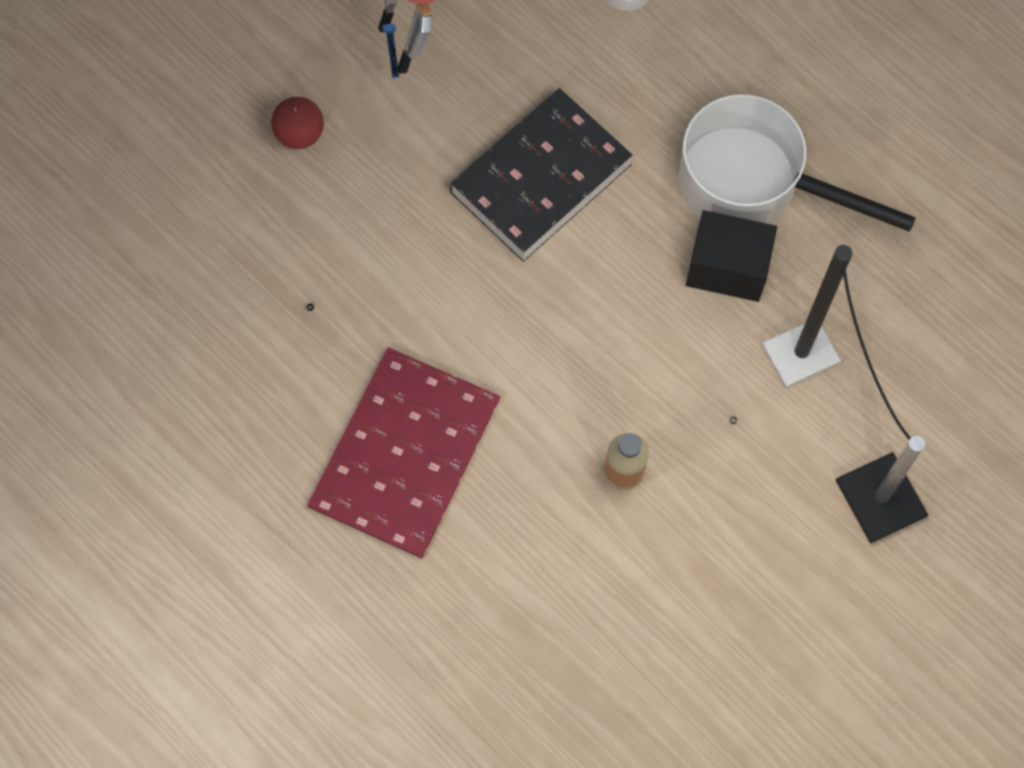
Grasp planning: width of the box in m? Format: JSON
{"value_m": 0.10}

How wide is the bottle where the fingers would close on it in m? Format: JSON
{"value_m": 0.05}

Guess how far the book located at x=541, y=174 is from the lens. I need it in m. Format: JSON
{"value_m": 2.88}

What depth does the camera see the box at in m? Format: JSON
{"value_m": 2.78}

